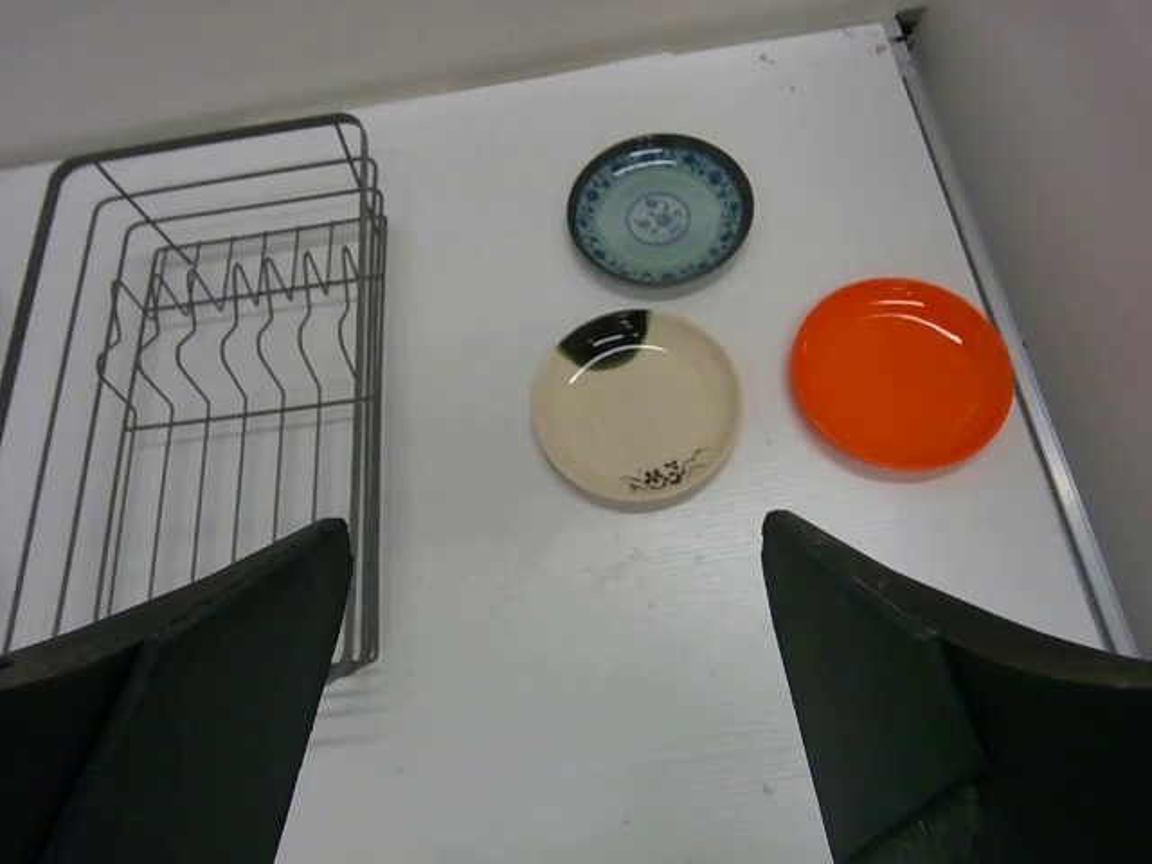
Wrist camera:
(1) To put the dark teal patterned plate @ (661,206) where the rack @ (193,413) is, should it go right or left in the photo?
Solution: left
(2) Seen in the photo, is the rack @ (193,413) positioned left or right of the orange plate @ (902,369)?
Solution: left
(3) Is the orange plate @ (902,369) too wide for gripper fingers that max out at 100 millimetres? (Y/N)
Solution: Y
(4) For the orange plate @ (902,369) to reach the dark teal patterned plate @ (661,206), which vertical direction in the image does it need to move?
Solution: up
(5) Is the cream plate @ (638,405) less wide than 73 millimetres? (Y/N)
Solution: N
